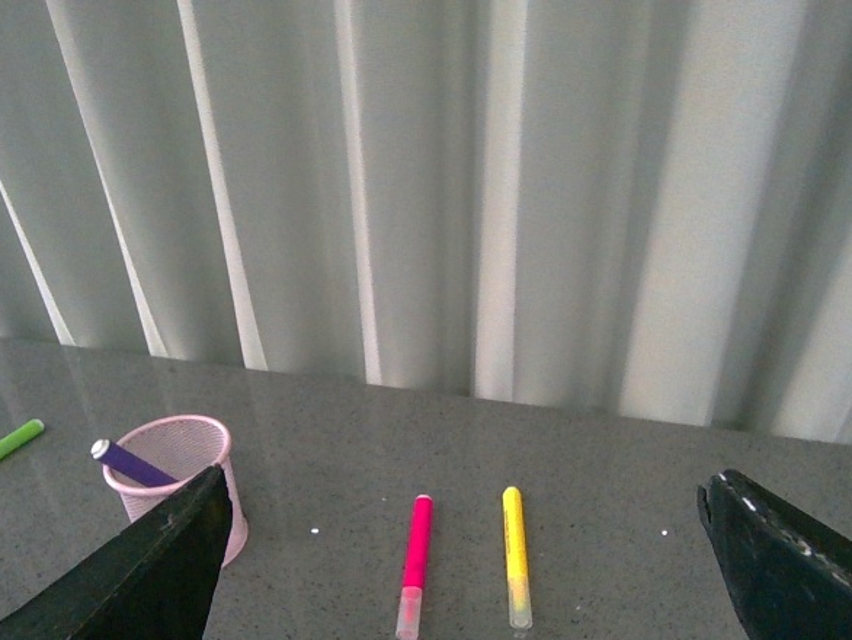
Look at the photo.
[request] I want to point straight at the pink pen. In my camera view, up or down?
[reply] down
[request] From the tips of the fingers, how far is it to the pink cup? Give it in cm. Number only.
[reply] 43
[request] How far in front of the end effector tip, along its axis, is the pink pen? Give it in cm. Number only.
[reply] 24
